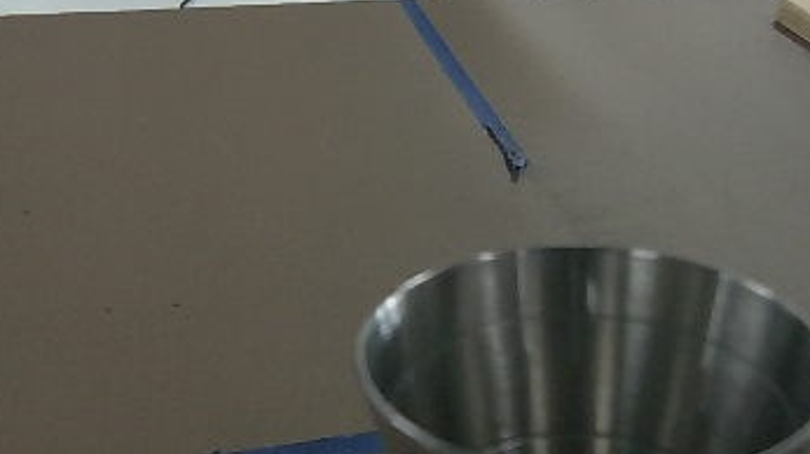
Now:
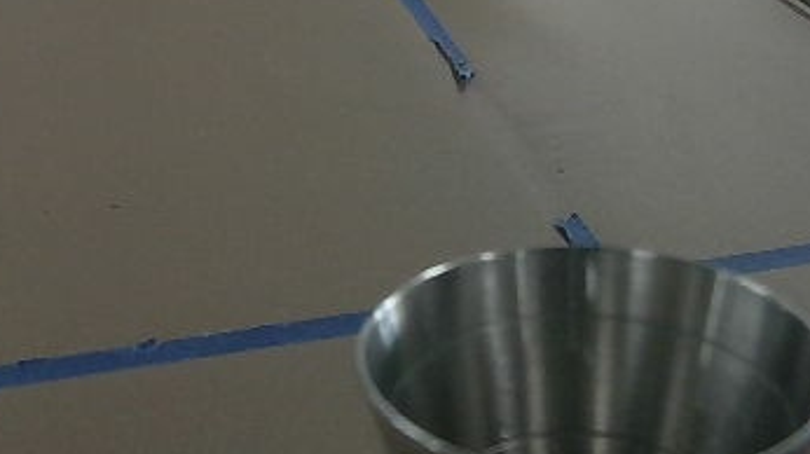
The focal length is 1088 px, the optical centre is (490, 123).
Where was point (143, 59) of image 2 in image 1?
[199, 144]
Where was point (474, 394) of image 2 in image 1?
moved
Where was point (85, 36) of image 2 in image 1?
[141, 118]
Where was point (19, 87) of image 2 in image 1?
[79, 174]
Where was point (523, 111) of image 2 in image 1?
[576, 204]
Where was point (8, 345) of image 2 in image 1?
out of view
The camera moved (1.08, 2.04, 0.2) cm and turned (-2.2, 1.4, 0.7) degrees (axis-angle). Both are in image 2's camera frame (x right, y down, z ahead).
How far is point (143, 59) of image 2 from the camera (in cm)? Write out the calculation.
Same point in image 1: (199, 144)
Lens distortion: small
With the camera's turn undone = (199, 144) rotated by (2.2, -1.4, -0.7) degrees = (170, 106)
Disparity in y = 106 − 59 = 47 px
Pixels from centre = 106 − 123 = -17 px
Depth = (focal length × move down − pixels from centre × move ahead) ÷ disparity = (1088 × 2.04 − (-17) × 0.2) ÷ 47 = (2219.52 − (-3.4)) ÷ 47 = 2222.92 ÷ 47 = 47.3 cm
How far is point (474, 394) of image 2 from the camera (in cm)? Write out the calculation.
Same point in image 1: it moved, so can't triangulate
Depth ≈ 18.8 cm
